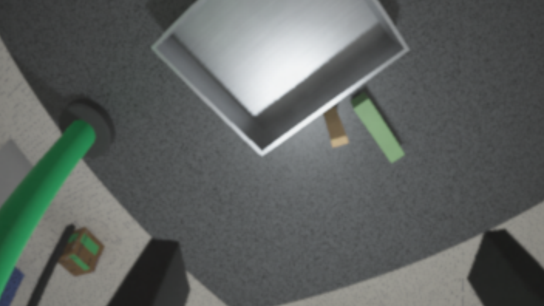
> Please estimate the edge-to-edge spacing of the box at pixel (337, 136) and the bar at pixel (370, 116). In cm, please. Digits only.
2.0
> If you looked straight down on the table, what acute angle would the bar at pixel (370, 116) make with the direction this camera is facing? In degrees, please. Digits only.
38
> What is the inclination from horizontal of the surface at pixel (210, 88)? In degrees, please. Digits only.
88
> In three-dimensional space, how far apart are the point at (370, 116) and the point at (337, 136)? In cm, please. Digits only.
7.2
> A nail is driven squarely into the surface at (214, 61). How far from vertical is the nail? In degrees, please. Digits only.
0
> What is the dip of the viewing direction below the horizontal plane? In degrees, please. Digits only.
56
